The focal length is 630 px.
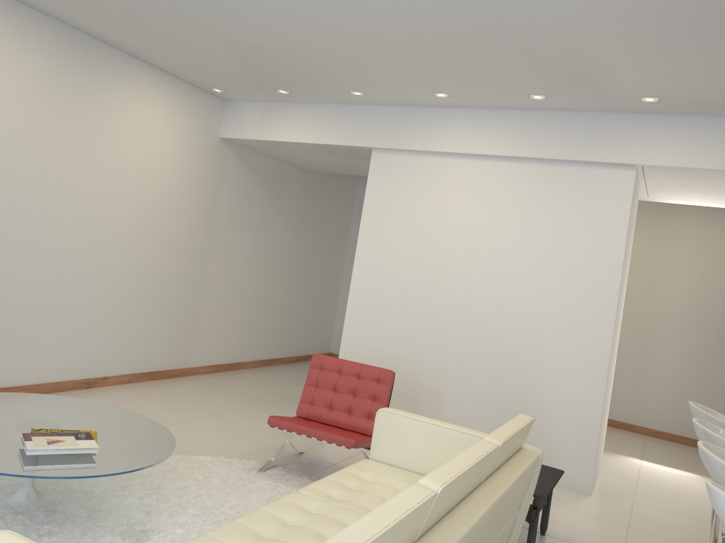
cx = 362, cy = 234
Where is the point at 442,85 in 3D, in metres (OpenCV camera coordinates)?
(0.69, -1.27, 5.35)

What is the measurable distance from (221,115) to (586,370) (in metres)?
4.71

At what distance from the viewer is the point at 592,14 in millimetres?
3584

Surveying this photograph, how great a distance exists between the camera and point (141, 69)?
607 cm

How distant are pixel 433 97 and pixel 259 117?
2176 mm

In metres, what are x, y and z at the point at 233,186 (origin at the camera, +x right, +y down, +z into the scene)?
(-1.54, -0.58, 7.52)

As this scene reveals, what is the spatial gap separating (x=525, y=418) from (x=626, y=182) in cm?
284

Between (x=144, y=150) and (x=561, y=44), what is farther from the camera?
(x=144, y=150)

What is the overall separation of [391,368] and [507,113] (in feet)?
8.62

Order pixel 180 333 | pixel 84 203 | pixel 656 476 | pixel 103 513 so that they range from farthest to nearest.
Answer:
pixel 180 333 > pixel 656 476 > pixel 84 203 > pixel 103 513

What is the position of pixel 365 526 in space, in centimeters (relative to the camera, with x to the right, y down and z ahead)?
(1, 73, 157)

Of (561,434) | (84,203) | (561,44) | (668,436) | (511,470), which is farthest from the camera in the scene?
(668,436)

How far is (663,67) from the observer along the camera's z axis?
13.7 ft

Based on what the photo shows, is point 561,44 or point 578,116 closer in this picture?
point 561,44

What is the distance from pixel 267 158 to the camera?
8.04m

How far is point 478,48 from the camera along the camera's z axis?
172 inches

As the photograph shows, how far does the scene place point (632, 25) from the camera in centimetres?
364

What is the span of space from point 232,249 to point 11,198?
2.91 m

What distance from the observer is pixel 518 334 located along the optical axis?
5535 mm

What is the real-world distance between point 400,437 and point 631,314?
18.7 feet

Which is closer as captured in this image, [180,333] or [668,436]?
[180,333]

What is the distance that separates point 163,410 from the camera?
222 inches

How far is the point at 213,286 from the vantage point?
7.41m
